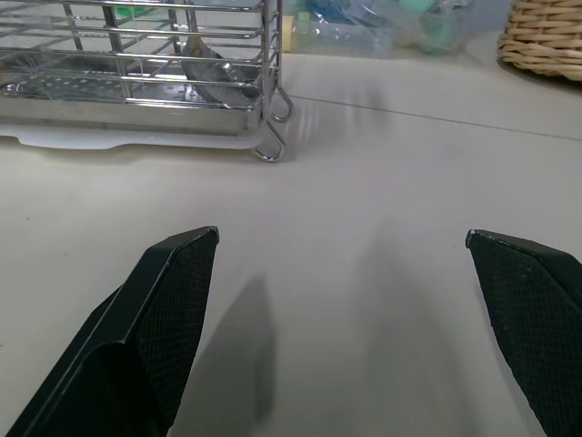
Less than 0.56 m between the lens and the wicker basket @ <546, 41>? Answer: yes
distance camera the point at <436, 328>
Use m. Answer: 0.106 m
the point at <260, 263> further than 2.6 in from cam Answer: yes
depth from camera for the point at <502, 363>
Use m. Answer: 0.096 m
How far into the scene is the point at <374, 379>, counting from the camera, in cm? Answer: 9.5 cm
